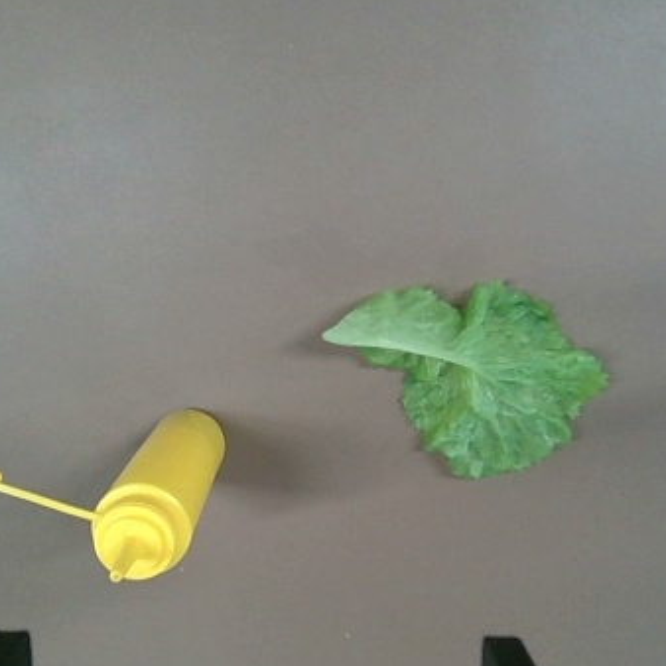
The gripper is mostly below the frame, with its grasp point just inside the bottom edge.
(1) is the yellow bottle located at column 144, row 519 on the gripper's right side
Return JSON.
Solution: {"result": false}
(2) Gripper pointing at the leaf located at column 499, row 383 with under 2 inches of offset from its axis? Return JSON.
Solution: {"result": false}
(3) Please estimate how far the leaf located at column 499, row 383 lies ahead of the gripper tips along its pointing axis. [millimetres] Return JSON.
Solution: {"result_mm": 302}
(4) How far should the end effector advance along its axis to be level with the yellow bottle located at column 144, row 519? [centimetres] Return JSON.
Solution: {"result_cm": 18.8}
